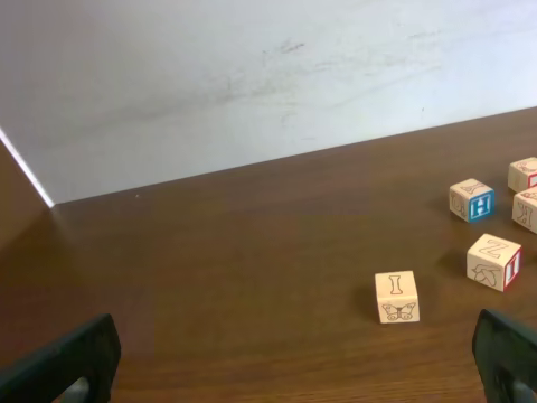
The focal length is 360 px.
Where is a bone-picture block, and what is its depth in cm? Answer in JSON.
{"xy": [398, 302], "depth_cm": 27.4}
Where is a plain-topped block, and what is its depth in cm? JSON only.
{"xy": [533, 172], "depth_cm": 36.9}
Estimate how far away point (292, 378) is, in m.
0.269
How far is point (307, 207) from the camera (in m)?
0.472
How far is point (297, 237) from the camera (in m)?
0.420
